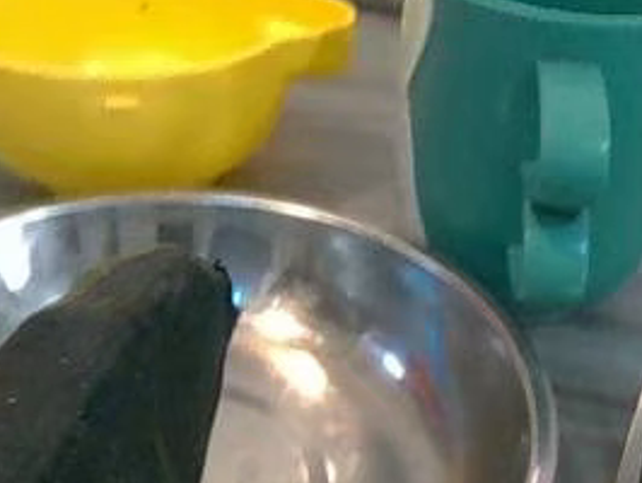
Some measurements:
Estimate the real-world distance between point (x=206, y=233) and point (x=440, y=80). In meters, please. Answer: ~0.073 meters.
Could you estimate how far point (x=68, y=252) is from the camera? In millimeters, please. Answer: ~257 millimeters.
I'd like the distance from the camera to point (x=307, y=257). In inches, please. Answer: ~10.0 inches.
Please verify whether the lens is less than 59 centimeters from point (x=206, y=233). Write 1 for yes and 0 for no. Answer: 1
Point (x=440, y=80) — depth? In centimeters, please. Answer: ~23.8 centimeters.
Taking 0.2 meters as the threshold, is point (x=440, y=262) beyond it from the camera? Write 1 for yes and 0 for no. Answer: 1
